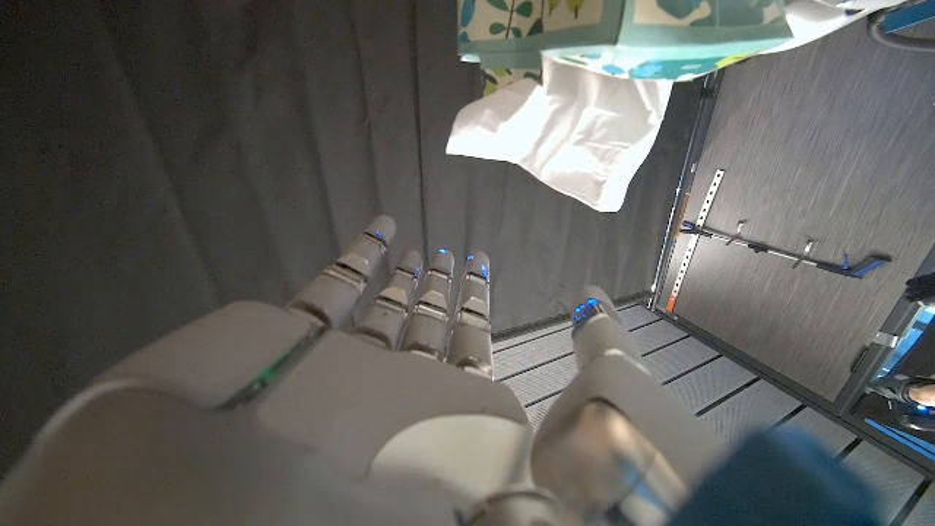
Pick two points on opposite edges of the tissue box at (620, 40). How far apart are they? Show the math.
Physical span ≈ 14.4 cm
Opposite edges: (459, 40), (786, 40)
Apparent span = 786 - 459 = 327 px
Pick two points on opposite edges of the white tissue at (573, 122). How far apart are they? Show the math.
Physical span ≈ 7.7 cm
Opposite edges: (494, 93), (648, 151)
Apparent span = sqrt((648 - 494)^2 + (151 - 93)^2) = 165 px
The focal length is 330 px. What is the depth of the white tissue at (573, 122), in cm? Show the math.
Depth = focal length * physical span / apparent span = 330 * 7.7 / 165 = 15.4 cm
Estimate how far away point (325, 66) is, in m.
0.494
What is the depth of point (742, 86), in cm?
147.0
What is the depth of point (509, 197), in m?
0.718
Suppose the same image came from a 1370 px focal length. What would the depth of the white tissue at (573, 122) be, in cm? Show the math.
Depth = focal length * physical span / apparent span = 1370 * 7.7 / 165 = 63.9 cm
